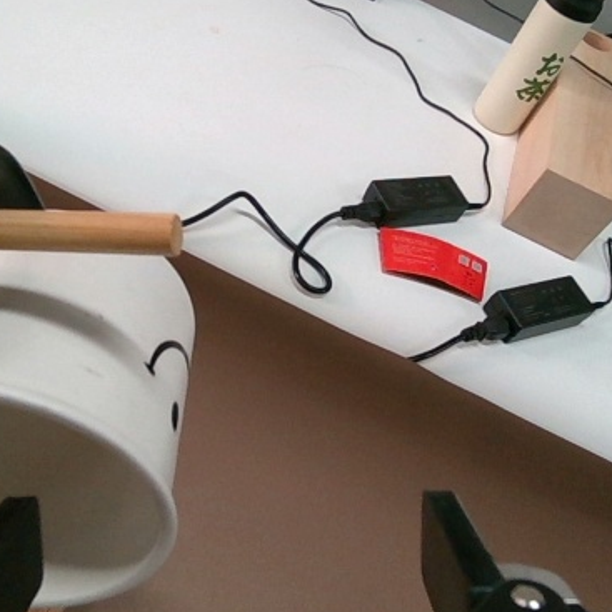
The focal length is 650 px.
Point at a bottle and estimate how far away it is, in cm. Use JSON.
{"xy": [541, 42], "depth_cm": 76.9}
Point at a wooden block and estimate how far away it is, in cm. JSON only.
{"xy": [571, 155], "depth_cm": 70.0}
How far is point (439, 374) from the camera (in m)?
0.579
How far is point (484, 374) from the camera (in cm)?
59.2
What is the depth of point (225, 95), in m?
0.742
